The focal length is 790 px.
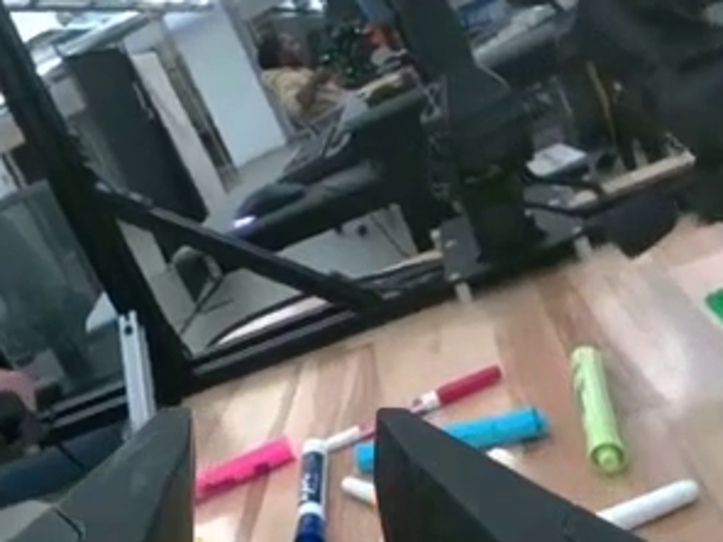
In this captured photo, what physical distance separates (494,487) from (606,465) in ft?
1.231

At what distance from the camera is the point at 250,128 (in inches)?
173.22

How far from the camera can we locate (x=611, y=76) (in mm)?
499

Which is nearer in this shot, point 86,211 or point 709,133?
point 709,133

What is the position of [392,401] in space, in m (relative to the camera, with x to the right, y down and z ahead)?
(0.020, 0.099, 0.613)

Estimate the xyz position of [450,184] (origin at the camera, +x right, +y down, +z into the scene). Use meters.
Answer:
(0.074, -0.076, 0.736)

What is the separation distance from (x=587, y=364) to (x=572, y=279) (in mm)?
189

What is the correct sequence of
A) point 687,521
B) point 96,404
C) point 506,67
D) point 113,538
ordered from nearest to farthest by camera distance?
point 113,538
point 687,521
point 96,404
point 506,67

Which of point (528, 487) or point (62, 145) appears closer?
point (528, 487)

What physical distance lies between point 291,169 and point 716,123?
88.8 cm

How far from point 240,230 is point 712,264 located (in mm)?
747

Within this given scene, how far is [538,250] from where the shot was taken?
732 millimetres

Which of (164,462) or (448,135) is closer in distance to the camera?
(164,462)

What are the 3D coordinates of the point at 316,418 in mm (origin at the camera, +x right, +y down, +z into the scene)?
(-38, 118, 638)

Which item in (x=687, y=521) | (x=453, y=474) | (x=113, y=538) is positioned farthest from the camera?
(x=687, y=521)

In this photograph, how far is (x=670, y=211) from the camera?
1.636ft

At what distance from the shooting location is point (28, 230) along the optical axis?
2.280 meters

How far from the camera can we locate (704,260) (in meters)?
0.631

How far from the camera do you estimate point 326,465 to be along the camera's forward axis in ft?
1.771

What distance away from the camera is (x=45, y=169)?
735 mm

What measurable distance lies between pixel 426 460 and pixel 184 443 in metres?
0.028

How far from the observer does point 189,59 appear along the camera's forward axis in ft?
14.112

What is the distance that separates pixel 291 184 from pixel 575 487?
0.900 m
